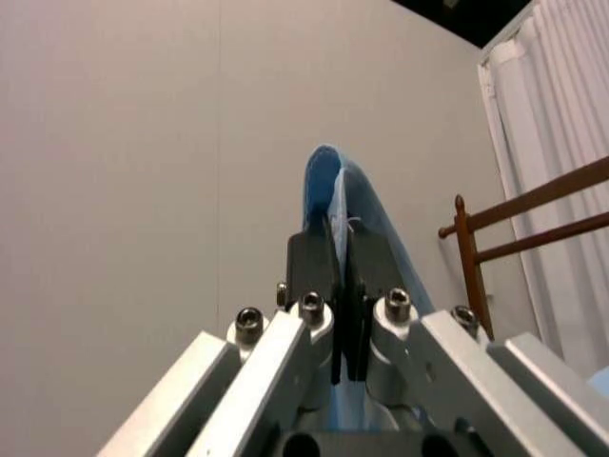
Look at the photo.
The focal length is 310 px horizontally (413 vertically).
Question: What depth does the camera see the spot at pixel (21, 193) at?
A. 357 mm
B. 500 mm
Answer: B.

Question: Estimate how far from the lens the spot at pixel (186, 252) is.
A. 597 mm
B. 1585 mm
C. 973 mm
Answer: A.

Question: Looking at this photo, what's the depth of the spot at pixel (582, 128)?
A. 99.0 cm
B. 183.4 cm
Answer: A.

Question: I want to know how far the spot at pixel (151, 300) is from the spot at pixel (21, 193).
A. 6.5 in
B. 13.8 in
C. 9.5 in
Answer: C.

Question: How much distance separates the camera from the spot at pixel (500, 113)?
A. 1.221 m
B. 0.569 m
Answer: A.

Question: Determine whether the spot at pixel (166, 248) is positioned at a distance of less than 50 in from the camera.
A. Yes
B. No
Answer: A.

